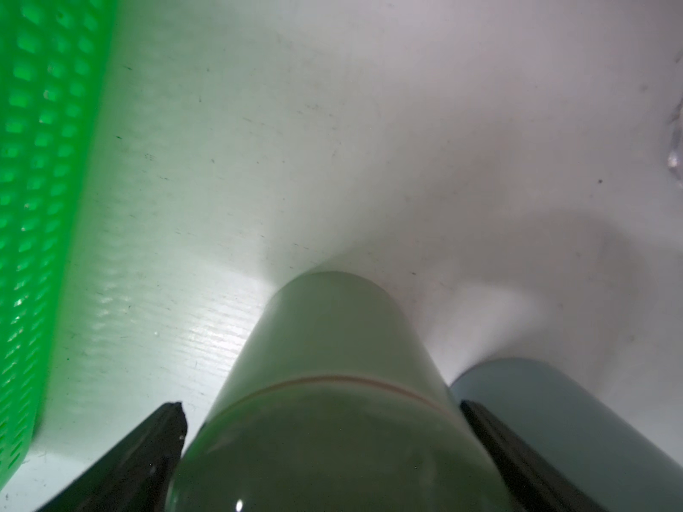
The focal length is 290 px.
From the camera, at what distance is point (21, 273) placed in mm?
101

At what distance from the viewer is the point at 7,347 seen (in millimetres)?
106

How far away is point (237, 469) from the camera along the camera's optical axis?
0.176 ft

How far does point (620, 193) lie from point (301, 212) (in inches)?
5.54

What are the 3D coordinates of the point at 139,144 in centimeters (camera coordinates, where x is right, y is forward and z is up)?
(-8.9, 11.9, 4.6)

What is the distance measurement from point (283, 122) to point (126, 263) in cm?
9.7

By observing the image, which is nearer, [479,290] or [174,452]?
[174,452]

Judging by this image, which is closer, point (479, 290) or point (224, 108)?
point (224, 108)

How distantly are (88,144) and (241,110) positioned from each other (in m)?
0.067

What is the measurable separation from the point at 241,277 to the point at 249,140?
59mm

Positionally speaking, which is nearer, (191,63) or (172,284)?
(191,63)

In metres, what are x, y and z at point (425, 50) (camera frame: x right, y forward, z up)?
(0.033, 0.119, 0.077)

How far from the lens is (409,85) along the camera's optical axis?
12.1 cm

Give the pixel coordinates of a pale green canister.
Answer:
(333, 337)

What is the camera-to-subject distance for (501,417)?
0.394 feet

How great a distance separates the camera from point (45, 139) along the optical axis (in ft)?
0.305

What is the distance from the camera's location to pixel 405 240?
0.136 m

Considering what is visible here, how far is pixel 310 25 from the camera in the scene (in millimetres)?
114
